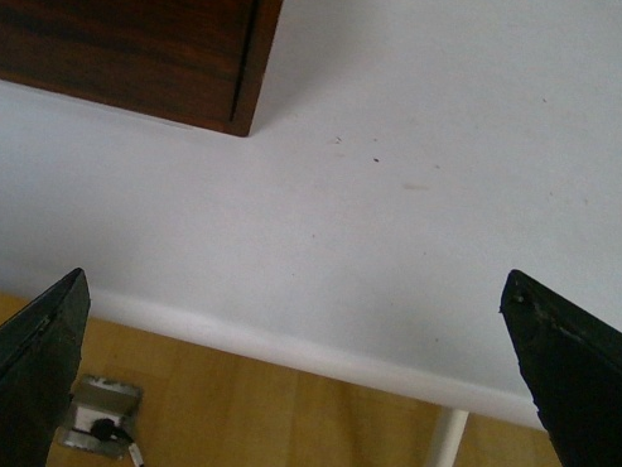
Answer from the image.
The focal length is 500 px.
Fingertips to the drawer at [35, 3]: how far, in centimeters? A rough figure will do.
24cm

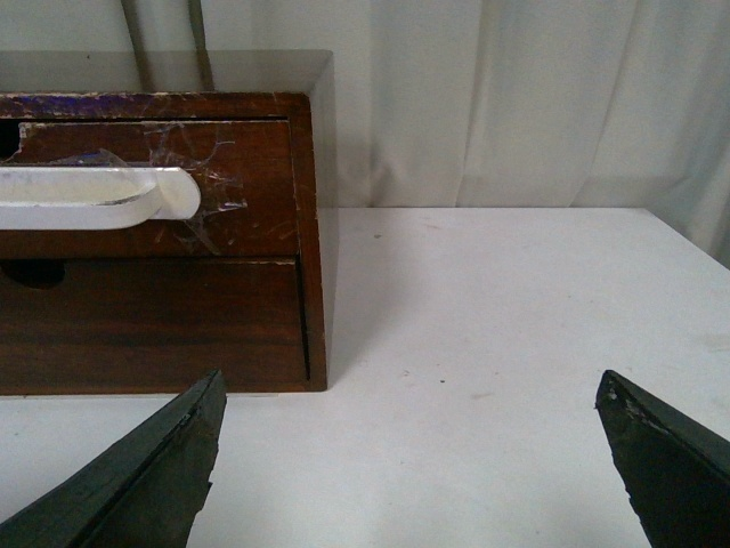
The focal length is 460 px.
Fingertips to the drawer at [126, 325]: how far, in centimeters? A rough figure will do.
26cm

